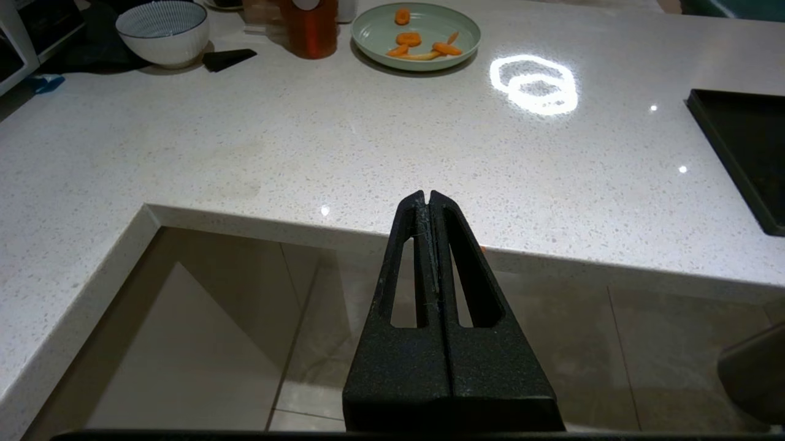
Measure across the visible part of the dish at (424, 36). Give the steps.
Real span ≈ 19.8 cm
Endpoints: (352, 34), (480, 39)
Span in pixels = √((480 - 352)² + (39 - 34)²) = 128 px
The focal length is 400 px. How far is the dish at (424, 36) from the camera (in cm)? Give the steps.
Depth = focal length · real span / span in pixels = 400 · 19.8 / 128 = 61.9 cm
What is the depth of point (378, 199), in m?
0.420
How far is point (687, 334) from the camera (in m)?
1.256
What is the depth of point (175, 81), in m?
0.548
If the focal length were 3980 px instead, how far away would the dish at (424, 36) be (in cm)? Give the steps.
Depth = focal length · real span / span in pixels = 3980 · 19.8 / 128 = 615.7 cm
